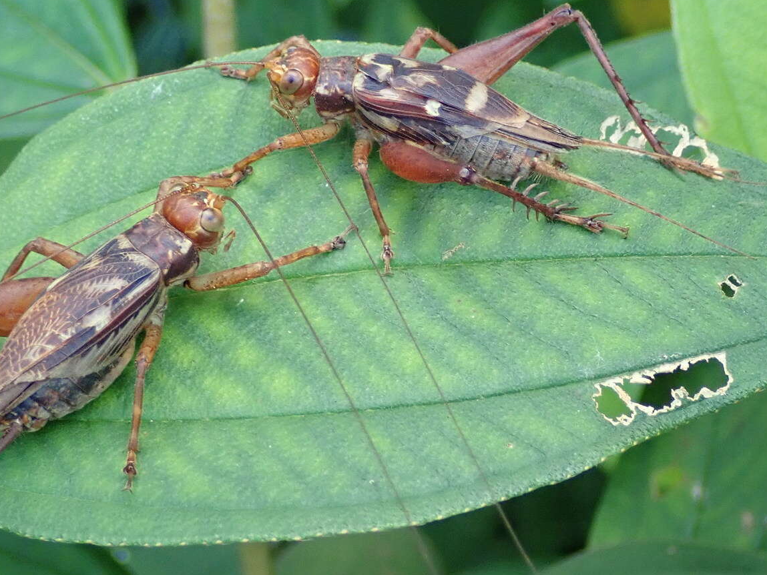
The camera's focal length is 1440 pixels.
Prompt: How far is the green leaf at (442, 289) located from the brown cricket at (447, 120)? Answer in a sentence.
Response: My estimate is 0.024 m.

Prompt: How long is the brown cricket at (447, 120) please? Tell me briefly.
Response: Probably 0.043 m.

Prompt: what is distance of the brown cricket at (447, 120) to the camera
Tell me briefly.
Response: Maybe 0.119 m.

